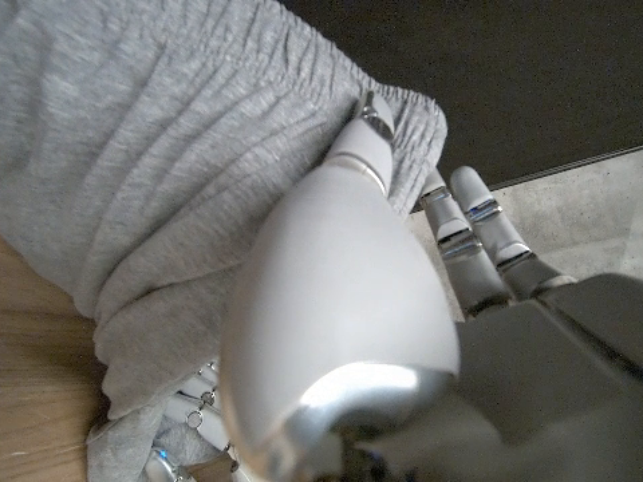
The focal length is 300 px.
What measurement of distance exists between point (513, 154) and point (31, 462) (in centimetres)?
83.9

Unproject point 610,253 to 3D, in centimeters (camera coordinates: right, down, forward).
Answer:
(85.7, 3.4, 79.7)

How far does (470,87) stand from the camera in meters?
0.49

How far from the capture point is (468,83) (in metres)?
0.49

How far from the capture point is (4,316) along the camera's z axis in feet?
0.72

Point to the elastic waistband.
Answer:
(315,50)

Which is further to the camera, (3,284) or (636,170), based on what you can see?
(636,170)

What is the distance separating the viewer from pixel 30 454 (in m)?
0.21

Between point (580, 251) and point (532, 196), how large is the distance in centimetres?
21.5

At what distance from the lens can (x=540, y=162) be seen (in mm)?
688

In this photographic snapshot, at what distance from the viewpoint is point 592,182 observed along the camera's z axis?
2.547ft

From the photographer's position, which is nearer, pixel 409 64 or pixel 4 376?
pixel 4 376

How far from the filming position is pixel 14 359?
217 mm

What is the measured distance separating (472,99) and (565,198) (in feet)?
1.78

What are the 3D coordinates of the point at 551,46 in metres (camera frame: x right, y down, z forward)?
(0.352, -0.274, 0.433)

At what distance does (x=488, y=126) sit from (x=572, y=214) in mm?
488

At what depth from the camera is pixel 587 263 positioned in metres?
0.82

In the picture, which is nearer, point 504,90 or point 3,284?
point 3,284
